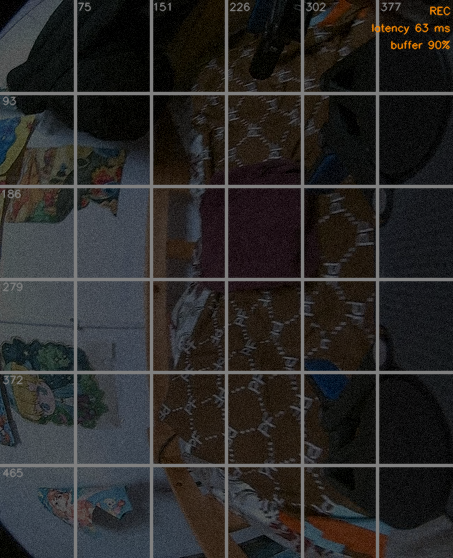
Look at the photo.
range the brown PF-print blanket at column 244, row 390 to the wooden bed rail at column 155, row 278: 0.369 m
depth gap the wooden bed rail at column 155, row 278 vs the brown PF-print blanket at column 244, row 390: 0.240 m
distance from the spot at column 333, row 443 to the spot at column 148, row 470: 0.786 m
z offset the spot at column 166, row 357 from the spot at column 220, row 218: 0.138 m
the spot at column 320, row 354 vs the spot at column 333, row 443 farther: The spot at column 320, row 354
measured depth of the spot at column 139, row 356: 0.632 m
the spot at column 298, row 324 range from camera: 0.366 m
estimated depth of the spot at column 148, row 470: 0.575 m
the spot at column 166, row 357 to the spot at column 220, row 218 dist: 0.369 m
